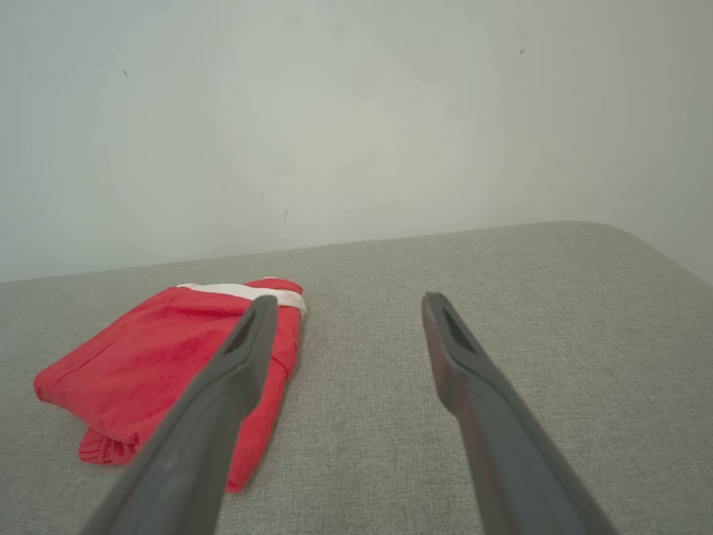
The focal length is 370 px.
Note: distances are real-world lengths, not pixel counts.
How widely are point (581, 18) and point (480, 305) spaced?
0.454 meters

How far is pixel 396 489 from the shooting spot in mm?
188

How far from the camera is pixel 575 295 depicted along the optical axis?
31.5 centimetres

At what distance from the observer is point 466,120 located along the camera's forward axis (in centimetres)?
55.7

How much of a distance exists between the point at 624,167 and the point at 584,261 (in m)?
0.323

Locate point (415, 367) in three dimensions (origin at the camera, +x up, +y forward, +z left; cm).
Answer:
(-7.3, 25.9, -4.4)

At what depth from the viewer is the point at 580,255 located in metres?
0.379

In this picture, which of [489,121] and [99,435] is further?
[489,121]

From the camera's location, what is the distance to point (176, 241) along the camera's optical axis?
2.162 ft

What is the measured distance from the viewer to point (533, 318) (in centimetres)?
29.2

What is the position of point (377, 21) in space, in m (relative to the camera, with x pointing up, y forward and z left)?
(0.332, 0.510, -0.029)

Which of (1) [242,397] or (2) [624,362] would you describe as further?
(2) [624,362]

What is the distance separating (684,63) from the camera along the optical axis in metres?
0.507

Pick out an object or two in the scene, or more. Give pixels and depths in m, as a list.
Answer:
- folded garment (168, 363): 0.251 m

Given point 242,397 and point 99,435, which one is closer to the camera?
point 242,397

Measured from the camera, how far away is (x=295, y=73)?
1.776 ft

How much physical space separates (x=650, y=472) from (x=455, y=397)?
0.593 ft

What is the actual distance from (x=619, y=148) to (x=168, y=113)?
0.697 metres
